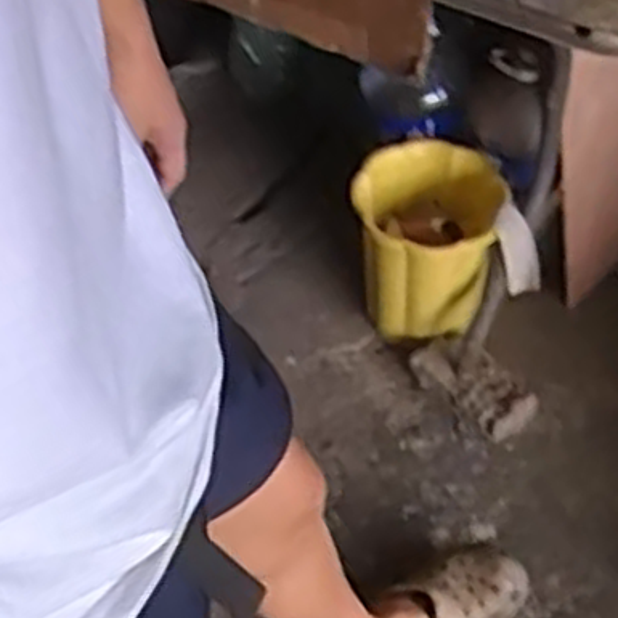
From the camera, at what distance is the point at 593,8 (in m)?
0.92

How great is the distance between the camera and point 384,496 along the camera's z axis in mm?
1478

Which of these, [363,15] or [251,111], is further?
[251,111]

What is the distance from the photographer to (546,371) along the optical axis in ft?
5.11

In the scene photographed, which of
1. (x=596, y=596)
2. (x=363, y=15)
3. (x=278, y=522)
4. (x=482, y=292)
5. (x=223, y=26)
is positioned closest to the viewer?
(x=278, y=522)

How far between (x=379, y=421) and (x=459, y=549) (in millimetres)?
267

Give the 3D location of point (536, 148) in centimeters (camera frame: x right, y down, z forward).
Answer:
(30.8, -21.7, 144.2)

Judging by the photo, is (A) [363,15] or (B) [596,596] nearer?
(A) [363,15]

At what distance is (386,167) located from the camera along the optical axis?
1542 mm

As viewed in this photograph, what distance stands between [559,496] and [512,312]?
1.055 ft

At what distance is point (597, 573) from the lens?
1368 mm

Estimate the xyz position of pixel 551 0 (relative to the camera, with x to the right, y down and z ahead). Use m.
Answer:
(0.215, -0.273, 0.937)

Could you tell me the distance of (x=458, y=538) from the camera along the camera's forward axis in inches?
55.19

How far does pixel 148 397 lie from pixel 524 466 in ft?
3.45

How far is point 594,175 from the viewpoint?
1.56 meters

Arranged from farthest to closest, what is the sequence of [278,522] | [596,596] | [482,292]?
[482,292] → [596,596] → [278,522]

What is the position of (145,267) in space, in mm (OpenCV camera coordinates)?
(-77, -20, 522)

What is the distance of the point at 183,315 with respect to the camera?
53.9 centimetres

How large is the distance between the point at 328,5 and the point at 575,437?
2.304 ft

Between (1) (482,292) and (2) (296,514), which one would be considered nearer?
(2) (296,514)

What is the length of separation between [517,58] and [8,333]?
1.17 meters

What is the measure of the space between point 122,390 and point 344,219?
1.44m

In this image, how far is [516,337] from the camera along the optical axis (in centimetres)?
162.9
